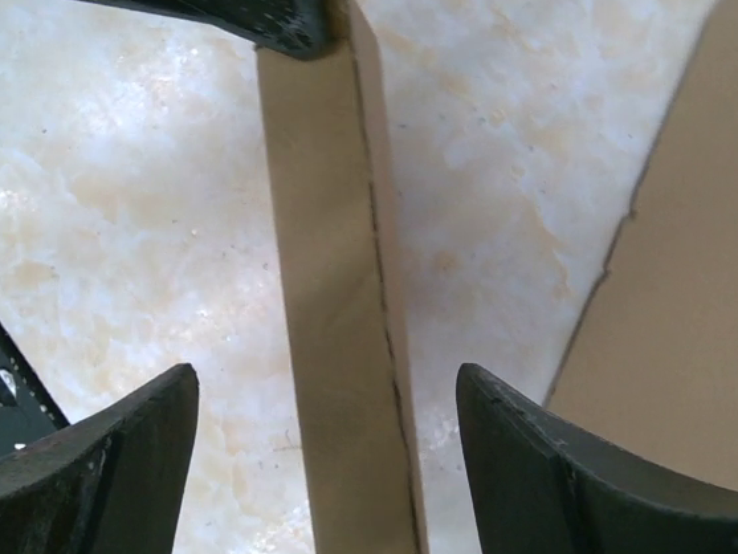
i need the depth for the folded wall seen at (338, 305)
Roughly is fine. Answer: approx. 0.16 metres
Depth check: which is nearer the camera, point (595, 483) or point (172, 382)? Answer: point (595, 483)
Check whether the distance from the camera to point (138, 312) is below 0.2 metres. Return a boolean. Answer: false
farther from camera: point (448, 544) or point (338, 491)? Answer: point (448, 544)
